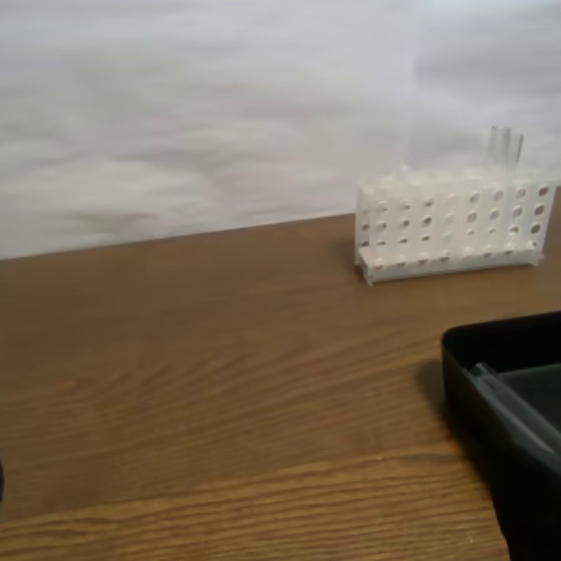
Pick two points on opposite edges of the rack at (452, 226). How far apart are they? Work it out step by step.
True size ~ 18.3 cm
Edges: (356, 215), (554, 191)
Size in the image = sqrt((554 - 356)**2 + (215 - 191)**2) = 199 px
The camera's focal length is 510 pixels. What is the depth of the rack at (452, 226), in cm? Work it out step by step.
Depth = focal length * true size / size in the image = 510 * 18.3 / 199 = 46.9 cm
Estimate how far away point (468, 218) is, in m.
0.472
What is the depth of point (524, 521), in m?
0.084
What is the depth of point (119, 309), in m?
0.499
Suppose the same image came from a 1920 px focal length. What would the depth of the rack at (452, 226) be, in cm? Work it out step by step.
Depth = focal length * true size / size in the image = 1920 * 18.3 / 199 = 176.6 cm
